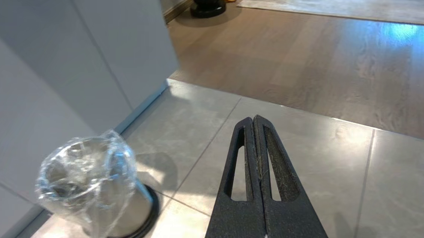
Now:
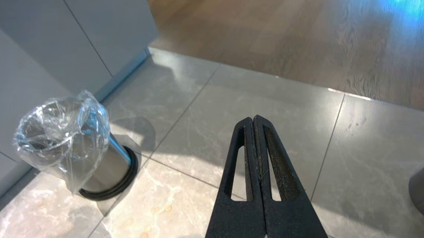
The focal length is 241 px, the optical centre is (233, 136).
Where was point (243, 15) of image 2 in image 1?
[260, 47]
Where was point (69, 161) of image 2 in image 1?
[95, 211]
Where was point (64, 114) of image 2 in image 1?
[88, 155]
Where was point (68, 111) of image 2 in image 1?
[93, 153]
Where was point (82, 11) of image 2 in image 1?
[109, 47]
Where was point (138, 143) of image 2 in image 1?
[159, 181]
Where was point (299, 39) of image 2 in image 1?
[320, 72]
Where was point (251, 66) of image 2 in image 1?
[273, 99]
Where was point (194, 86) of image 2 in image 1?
[215, 120]
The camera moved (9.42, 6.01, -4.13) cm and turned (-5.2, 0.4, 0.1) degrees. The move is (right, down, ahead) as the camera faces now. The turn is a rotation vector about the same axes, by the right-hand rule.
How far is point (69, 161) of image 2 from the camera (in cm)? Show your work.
Same point in image 1: (95, 211)
Lens distortion: small
With the camera's turn undone = (95, 211) rotated by (5.2, -0.4, -0.1) degrees = (96, 188)
Shift in x = 96 - 69 = 27 px
Pixels from centre = 96 - 233 = -137 px
Depth = (focal length · move right - pixels from centre · move ahead) / shift = (241 · 9.42 - (-137) · (-4.13)) / 27 = (2270.22 - 565.81) / 27 = 1704.41 / 27 = 63.1 cm
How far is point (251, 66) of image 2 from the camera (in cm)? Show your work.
Same point in image 1: (273, 99)
Lens distortion: small
With the camera's turn undone = (273, 99) rotated by (5.2, -0.4, -0.1) degrees = (272, 76)
Shift in x = 272 - 251 = 21 px
Pixels from centre = 272 - 233 = 39 px
Depth = (focal length · move right - pixels from centre · move ahead) / shift = (241 · 9.42 - 39 · (-4.13)) / 21 = (2270.22 - (-161.07)) / 21 = 2431.29 / 21 = 115.8 cm
